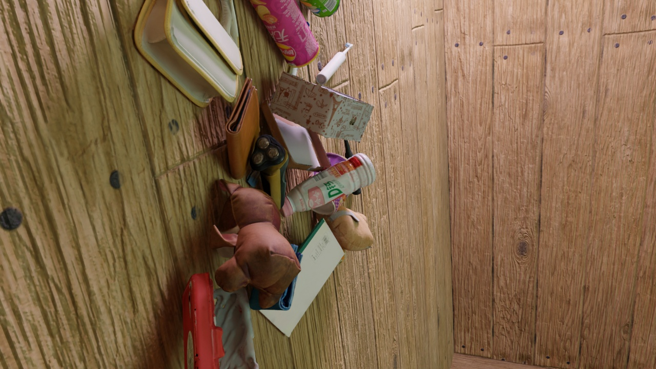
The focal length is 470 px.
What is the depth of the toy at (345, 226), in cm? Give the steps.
Edge pixels: (339, 207), (368, 248)
True size: about 11.8 cm
Apparent size = sqrt((368 - 339)^2 + (248 - 207)^2) = 50 px
Depth = focal length * true size / apparent size = 470 * 11.8 / 50 = 110.9 cm
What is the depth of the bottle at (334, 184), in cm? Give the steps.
Edge pixels: (283, 214), (374, 167)
True size: about 19.8 cm
Apparent size = sqrt((374 - 283)^2 + (214 - 167)^2) = 102 px
Depth = focal length * true size / apparent size = 470 * 19.8 / 102 = 91.2 cm
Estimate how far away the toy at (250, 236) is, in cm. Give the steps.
Edge pixels: (262, 190), (262, 309)
True size: about 17.5 cm
Apparent size = 309 - 190 = 119 px
Depth = focal length * true size / apparent size = 470 * 17.5 / 119 = 69.1 cm
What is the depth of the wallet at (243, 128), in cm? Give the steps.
Edge pixels: (256, 88), (229, 170)
True size: about 13.4 cm
Apparent size = sqrt((256 - 229)^2 + (170 - 88)^2) = 86 px
Depth = focal length * true size / apparent size = 470 * 13.4 / 86 = 73.2 cm
